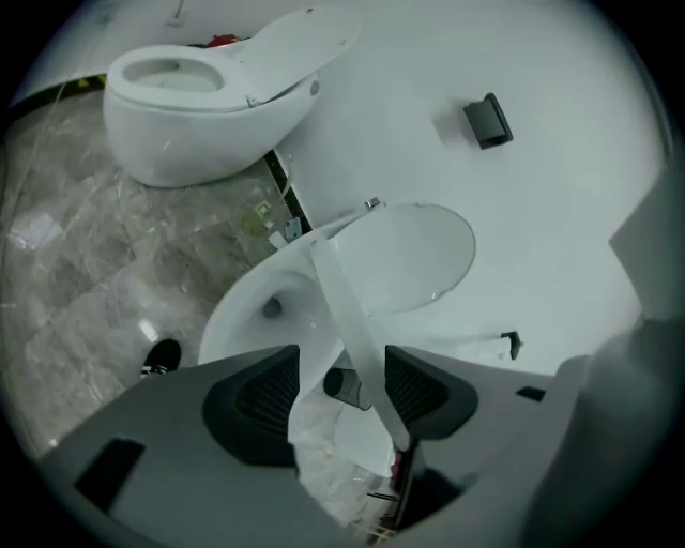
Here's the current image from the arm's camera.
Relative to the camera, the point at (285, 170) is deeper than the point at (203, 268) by 306 millimetres.
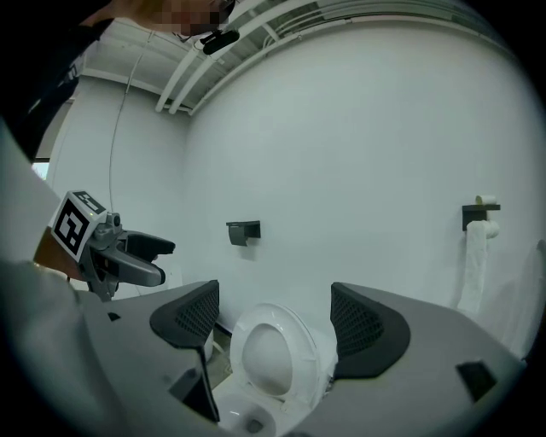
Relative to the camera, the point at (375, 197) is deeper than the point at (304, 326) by 106 millimetres.
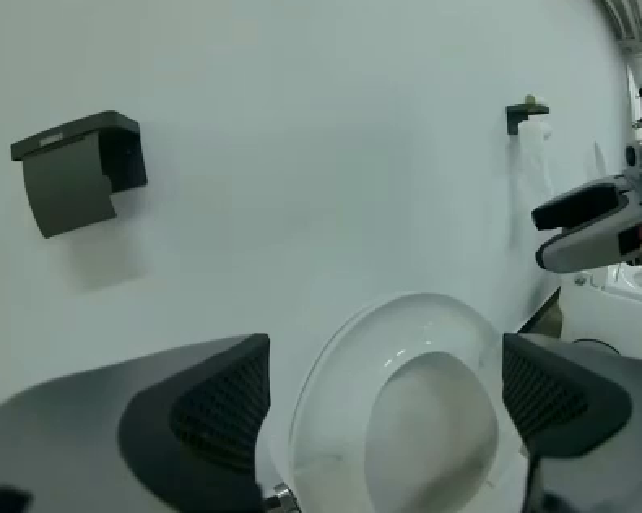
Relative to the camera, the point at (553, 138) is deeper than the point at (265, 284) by 207 millimetres.
